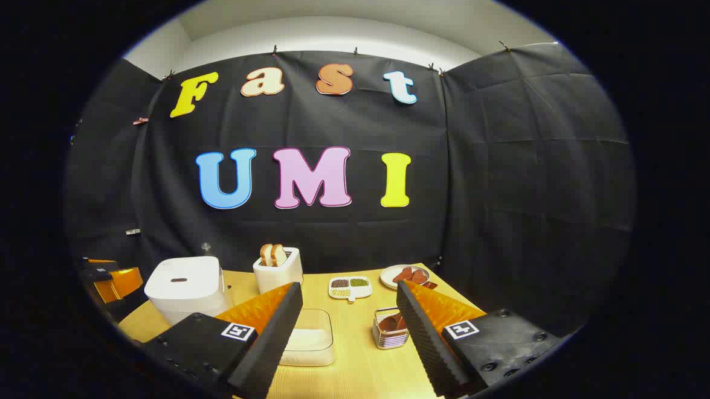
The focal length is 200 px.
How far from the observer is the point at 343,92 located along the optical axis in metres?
0.874

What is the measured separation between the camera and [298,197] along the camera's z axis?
0.851 meters

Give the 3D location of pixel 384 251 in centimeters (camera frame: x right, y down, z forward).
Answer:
(15.1, 30.4, 95.9)

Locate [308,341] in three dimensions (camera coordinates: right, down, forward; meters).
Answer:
(-0.115, 0.412, 0.353)

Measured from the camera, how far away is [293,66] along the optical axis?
2.542 ft

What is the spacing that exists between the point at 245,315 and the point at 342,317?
1.668 feet

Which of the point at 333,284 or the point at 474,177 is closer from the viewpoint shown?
the point at 333,284

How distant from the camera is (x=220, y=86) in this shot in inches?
25.09

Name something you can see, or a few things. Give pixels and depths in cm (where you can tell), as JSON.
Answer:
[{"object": "divided dish", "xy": [350, 287], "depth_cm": 63.8}, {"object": "plate", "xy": [406, 275], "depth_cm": 70.3}, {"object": "clear rice box", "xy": [311, 338]}]

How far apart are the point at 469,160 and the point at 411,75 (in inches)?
29.37

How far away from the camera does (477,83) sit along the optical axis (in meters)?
0.801

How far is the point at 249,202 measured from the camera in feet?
2.573

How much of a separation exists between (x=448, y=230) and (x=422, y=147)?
1.868ft

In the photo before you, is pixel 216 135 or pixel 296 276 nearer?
pixel 296 276

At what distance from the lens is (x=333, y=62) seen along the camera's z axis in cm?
84.8

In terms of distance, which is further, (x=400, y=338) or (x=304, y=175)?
(x=304, y=175)

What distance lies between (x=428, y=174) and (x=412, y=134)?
272 mm

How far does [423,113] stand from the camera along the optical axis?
3.362 ft
